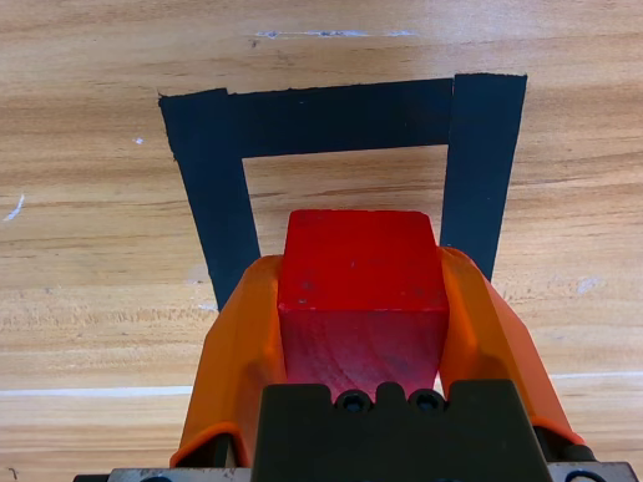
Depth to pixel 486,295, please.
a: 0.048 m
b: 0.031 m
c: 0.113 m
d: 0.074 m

c

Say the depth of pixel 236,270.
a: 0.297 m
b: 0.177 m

b

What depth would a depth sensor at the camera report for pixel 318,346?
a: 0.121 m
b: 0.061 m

a

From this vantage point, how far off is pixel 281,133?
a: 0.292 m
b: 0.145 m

b

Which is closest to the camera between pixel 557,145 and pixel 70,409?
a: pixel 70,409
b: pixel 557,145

b

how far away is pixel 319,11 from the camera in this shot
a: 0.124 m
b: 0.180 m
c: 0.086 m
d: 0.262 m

a

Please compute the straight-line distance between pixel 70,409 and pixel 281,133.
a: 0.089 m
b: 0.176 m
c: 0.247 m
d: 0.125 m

b

